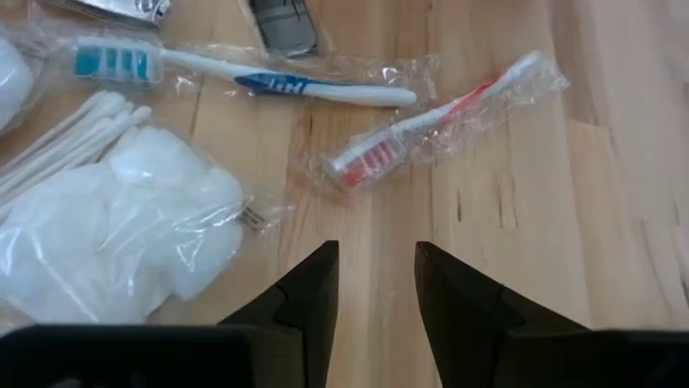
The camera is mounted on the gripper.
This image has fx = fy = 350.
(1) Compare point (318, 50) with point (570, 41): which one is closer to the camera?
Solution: The nearer one is point (318, 50).
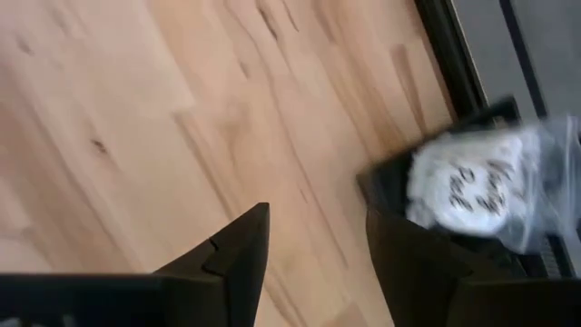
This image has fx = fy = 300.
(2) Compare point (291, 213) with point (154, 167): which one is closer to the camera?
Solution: The nearer one is point (154, 167).
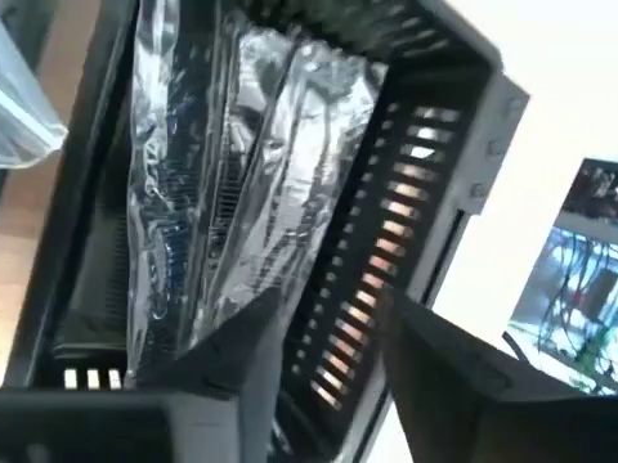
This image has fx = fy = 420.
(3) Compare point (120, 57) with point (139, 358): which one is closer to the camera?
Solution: The nearer one is point (120, 57).
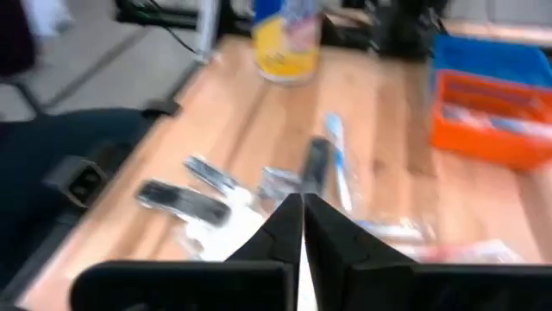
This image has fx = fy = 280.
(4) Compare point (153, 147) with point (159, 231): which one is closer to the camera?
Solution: The nearer one is point (159, 231).
